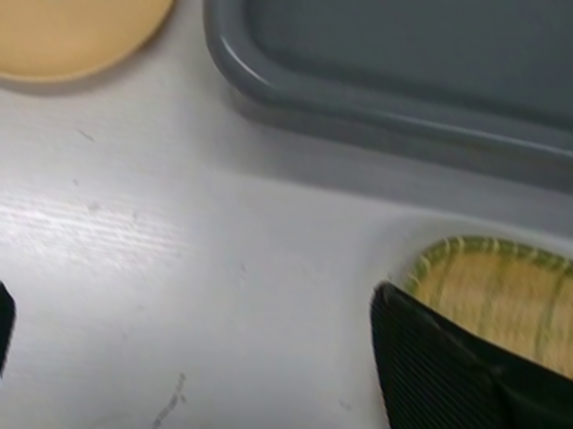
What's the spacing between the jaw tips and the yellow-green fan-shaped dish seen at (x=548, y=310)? 40.3 centimeters
